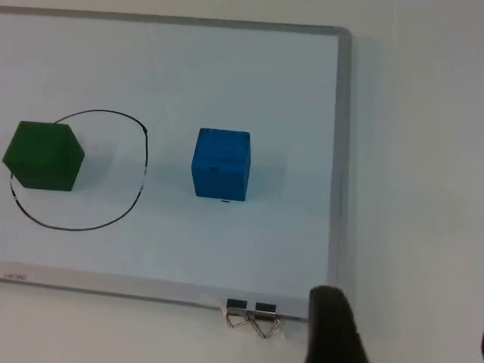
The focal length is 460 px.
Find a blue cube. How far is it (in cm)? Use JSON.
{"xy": [220, 163], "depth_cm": 41.9}
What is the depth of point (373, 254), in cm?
42.3
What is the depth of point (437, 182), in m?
0.46
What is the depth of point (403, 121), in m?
0.51
